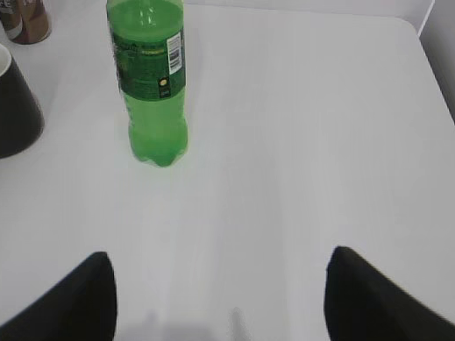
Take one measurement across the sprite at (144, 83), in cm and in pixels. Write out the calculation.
Actual size ≈ 5.7 cm
Edge pixels: (118, 84), (185, 82)
Size in the image = √((185 - 118)² + (84 - 82)²) = 67 px
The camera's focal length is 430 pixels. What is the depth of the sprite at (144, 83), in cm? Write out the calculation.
Distance = focal length · actual size / size in the image = 430 · 5.7 / 67 = 36.6 cm
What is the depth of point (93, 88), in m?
0.505
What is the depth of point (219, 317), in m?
0.349
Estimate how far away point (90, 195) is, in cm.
41.5
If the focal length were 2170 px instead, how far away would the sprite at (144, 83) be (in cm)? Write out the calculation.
Distance = focal length · actual size / size in the image = 2170 · 5.7 / 67 = 184.6 cm
